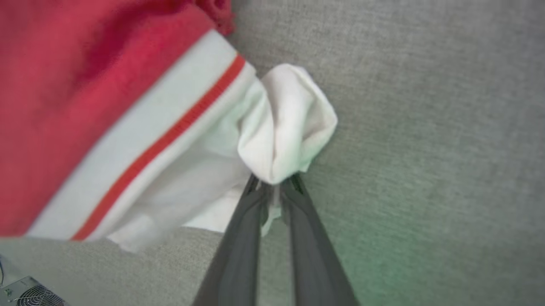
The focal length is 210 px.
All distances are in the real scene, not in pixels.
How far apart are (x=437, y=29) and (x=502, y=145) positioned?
5.0 cm

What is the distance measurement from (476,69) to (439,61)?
0.014 meters

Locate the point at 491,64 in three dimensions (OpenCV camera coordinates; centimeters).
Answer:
(8.2, -3.2, 7.2)

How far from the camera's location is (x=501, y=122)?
7.3cm

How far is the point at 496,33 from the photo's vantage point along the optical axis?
0.234 ft

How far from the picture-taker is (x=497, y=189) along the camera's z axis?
0.075m

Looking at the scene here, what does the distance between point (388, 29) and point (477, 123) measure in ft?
0.160

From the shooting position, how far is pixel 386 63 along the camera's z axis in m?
0.078

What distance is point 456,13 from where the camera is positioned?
74 millimetres

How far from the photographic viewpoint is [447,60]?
75 mm

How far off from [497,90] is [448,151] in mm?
29

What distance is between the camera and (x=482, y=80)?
0.073 m

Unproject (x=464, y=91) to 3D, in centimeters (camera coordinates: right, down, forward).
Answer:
(7.2, -2.2, 7.4)

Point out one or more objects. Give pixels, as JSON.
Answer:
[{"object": "shirt", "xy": [289, 123]}]

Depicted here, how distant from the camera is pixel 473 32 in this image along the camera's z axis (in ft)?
0.238
